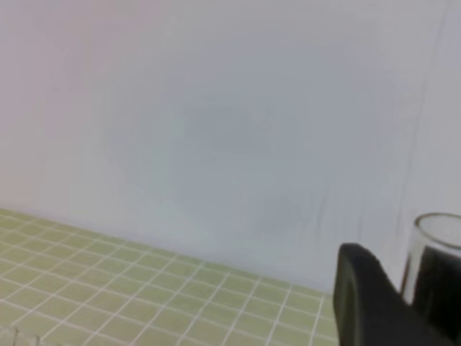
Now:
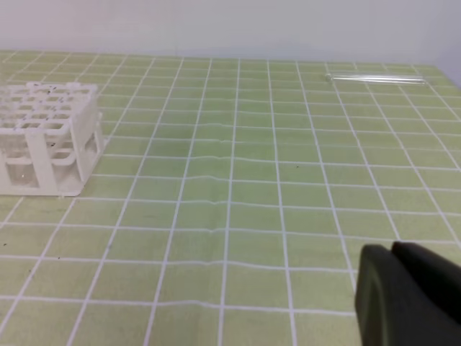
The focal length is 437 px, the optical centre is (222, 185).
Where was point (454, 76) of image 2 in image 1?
out of view
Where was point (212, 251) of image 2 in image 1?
out of view
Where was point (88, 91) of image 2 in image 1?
out of view
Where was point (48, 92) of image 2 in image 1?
out of view
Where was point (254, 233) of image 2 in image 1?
out of view
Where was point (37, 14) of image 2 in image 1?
[235, 233]
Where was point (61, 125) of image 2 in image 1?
out of view
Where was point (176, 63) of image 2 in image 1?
hidden
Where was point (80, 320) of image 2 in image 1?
out of view
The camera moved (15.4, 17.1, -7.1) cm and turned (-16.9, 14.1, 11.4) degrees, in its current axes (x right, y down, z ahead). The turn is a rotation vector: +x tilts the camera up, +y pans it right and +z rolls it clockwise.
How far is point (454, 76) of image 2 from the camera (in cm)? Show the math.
Match in image 1: out of view, so can't triangulate
Estimated depth ≈ 75.3 cm
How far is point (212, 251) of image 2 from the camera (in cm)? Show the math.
Match in image 1: out of view, so can't triangulate
Estimated depth ≈ 34.7 cm
